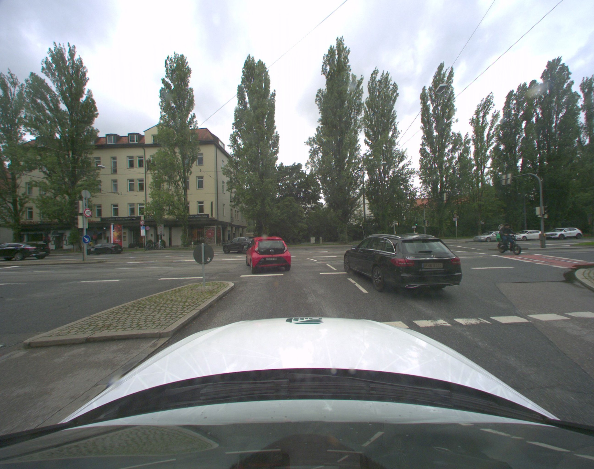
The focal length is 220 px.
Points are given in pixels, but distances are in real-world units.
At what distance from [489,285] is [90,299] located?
10.7 m

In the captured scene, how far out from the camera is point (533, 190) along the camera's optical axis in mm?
41597

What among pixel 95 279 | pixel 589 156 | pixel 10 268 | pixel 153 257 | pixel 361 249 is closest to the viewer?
pixel 361 249

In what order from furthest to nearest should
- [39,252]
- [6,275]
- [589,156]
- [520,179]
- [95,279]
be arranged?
1. [520,179]
2. [589,156]
3. [39,252]
4. [6,275]
5. [95,279]

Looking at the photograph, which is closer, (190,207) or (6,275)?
(6,275)

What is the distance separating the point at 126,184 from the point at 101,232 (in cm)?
903

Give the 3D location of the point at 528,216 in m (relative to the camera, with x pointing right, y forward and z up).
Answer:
(41.42, 40.44, 2.93)

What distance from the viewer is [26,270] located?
12346mm

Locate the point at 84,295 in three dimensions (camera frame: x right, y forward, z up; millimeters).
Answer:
(-6257, 6408, -1760)

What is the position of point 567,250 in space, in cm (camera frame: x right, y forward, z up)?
(1643, 1373, -103)

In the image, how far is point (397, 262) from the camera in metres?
4.75

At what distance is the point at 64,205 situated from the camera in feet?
100

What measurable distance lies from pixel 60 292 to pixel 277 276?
22.0 feet

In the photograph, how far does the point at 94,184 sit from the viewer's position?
1375 inches

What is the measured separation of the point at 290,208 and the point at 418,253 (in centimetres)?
3457

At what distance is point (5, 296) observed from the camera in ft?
21.9

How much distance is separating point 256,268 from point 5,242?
6695 centimetres

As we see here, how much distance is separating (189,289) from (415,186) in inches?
1612

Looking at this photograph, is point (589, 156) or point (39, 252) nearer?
point (39, 252)

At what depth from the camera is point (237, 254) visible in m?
18.5

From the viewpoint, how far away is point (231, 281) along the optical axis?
7.56 m

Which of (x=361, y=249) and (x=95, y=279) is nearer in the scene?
(x=361, y=249)

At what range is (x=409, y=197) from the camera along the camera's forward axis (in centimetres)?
3781
